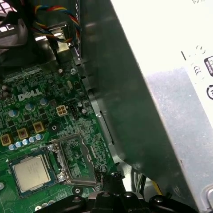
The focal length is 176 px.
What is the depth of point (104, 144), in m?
0.206
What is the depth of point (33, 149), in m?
0.195
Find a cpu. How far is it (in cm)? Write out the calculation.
Location: (31, 173)
Endpoints: (16, 179), (47, 168)
Size in the image = sqrt((47 - 16)^2 + (179 - 168)^2) = 33 px
Actual size: about 3.4 cm
Distance from the camera = focal length * actual size / size in the image = 176 * 3.4 / 33 = 18.1 cm
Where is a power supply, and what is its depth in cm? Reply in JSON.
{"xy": [173, 106], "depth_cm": 7.0}
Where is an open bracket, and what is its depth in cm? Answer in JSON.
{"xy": [76, 159], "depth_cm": 20.0}
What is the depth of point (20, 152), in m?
0.193
